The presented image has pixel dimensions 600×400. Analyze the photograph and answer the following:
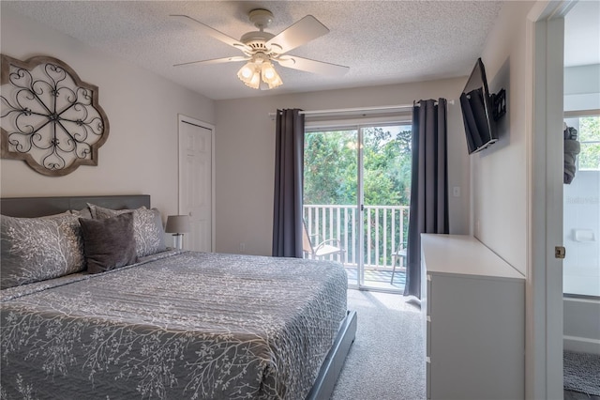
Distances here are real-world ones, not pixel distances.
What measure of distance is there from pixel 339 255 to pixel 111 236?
9.18 ft

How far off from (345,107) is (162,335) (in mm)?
3310

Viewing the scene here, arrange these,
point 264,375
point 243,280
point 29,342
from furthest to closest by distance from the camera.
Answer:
1. point 243,280
2. point 29,342
3. point 264,375

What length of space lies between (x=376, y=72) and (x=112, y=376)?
3.37 m

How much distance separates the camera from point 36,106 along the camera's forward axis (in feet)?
7.51

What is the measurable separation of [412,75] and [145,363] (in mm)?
3521

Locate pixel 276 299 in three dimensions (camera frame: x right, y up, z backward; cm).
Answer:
(-13, -54, -166)

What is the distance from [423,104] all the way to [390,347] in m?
2.55

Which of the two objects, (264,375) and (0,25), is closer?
(264,375)

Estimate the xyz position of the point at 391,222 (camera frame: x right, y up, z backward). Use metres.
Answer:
(1.22, -0.29, -4.08)

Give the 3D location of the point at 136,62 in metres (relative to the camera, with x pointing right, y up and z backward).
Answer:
(-1.65, 1.38, -3.08)

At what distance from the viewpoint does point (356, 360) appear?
91.3 inches

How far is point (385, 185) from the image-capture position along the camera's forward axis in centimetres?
382

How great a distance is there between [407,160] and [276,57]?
2164mm

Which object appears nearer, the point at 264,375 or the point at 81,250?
the point at 264,375

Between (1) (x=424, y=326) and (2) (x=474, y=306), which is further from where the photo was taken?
(1) (x=424, y=326)

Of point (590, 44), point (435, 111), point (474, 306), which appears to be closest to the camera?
point (474, 306)

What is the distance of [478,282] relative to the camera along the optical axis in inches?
64.2

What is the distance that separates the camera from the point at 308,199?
4164 mm

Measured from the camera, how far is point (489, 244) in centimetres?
246

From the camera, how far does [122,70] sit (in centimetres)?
300

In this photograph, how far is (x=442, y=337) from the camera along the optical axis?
1694 millimetres

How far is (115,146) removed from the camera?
9.64 feet
